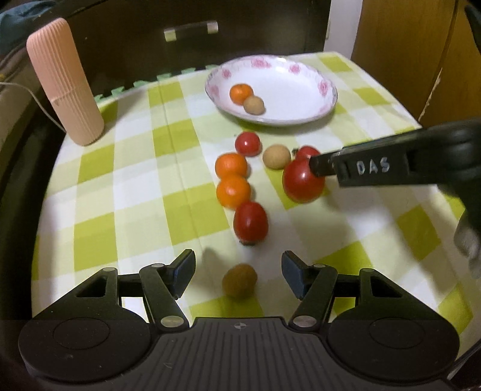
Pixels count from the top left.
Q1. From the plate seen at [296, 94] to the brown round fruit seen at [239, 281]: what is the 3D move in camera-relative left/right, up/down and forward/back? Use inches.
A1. 3.4 inches to the left, 8.9 inches down and 5.6 inches back.

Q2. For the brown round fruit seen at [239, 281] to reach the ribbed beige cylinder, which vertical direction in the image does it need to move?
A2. Up.

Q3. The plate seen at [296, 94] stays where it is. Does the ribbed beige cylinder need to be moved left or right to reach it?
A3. Right.

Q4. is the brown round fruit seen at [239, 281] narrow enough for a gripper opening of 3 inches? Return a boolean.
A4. True

